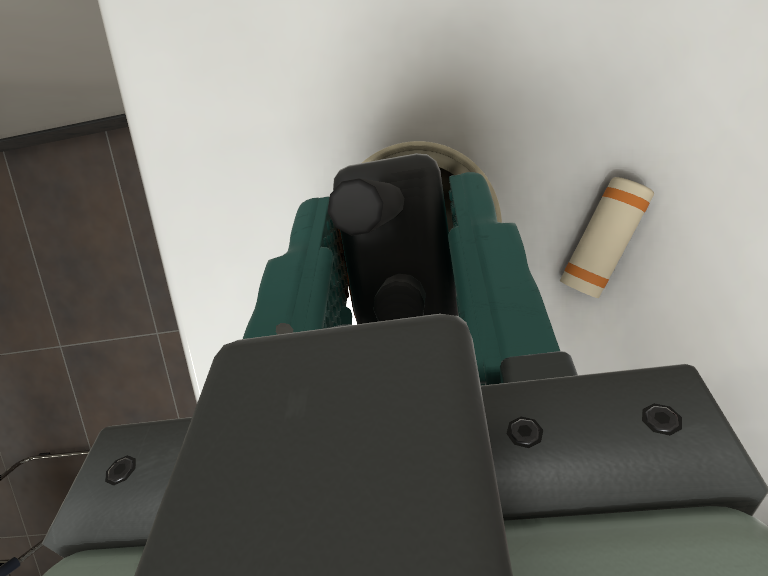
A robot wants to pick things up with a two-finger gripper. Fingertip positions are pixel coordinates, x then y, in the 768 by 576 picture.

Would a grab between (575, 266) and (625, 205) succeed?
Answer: No

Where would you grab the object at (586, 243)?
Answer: [[565, 222], [634, 251]]

